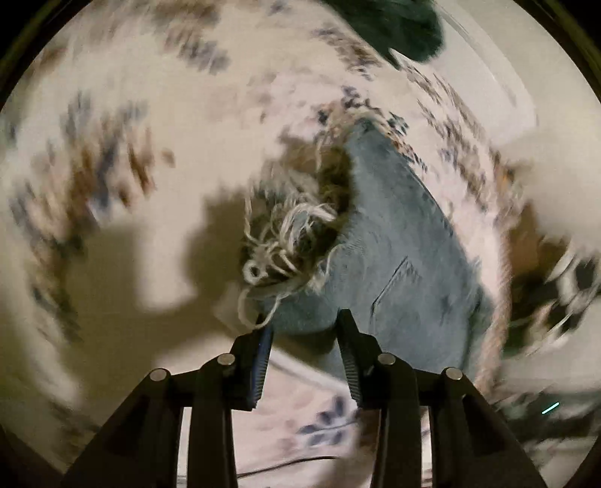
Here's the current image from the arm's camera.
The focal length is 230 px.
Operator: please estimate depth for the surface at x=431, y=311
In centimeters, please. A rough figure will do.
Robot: 21 centimeters.
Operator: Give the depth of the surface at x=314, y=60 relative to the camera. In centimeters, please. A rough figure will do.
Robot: 30 centimeters.
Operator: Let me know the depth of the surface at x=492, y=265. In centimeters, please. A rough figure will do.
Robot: 47 centimeters.
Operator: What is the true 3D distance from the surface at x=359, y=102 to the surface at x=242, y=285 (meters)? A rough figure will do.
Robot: 0.35 meters.
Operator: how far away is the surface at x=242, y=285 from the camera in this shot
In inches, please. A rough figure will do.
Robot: 8 inches.
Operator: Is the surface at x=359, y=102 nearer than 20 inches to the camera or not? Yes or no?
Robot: Yes.
